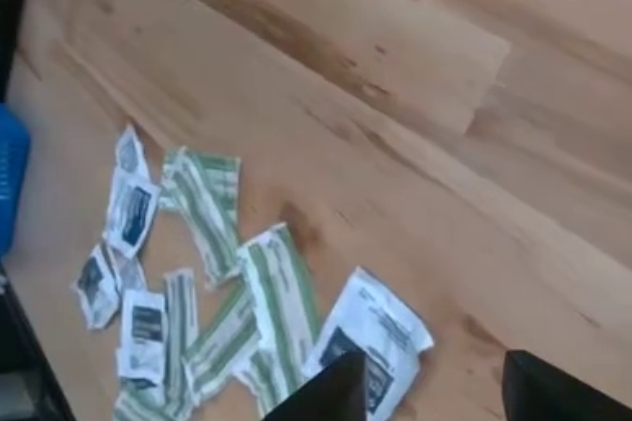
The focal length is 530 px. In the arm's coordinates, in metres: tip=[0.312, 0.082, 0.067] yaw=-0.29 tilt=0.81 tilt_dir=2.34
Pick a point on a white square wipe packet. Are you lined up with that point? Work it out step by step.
White square wipe packet: pixel (373, 325)
Spot straight below the gripper: (585, 339)
Offset right in the image: about -0.084 m
Offset up in the image: about 0.000 m
Image right, in the arm's axes = (cos(yaw), sin(yaw)) = (cos(-0.29), sin(-0.29)) = (0.958, -0.286)
Image up, in the arm's axes = (-sin(yaw), cos(yaw)) = (0.286, 0.958)
Move = offset right * image right + offset up * image up = -0.084 * (0.958, -0.286) + 0.000 * (0.286, 0.958) = (-0.080, 0.024) m
Target = tip + move = (0.312, 0.082) + (-0.080, 0.024) = (0.232, 0.106) m
Distance to move = sqrt((-0.080)^2 + 0.024^2) = 0.084 m
Lined up (within 0.02 m)? 0.084 >= 0.02, so no
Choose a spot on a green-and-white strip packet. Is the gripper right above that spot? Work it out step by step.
Green-and-white strip packet: pixel (203, 175)
Spot straight below the gripper: (585, 339)
Offset right in the image: about -0.211 m
Offset up in the image: about 0.077 m
Image right, in the arm's axes = (cos(yaw), sin(yaw)) = (cos(-0.29), sin(-0.29)) = (0.958, -0.286)
Image up, in the arm's axes = (-sin(yaw), cos(yaw)) = (0.286, 0.958)
Move = offset right * image right + offset up * image up = -0.211 * (0.958, -0.286) + 0.077 * (0.286, 0.958) = (-0.180, 0.134) m
Target = tip + move = (0.312, 0.082) + (-0.180, 0.134) = (0.132, 0.216) m
Distance to move = sqrt((-0.180)^2 + 0.134^2) = 0.224 m
Lined up (within 0.02 m)? 0.224 >= 0.02, so no
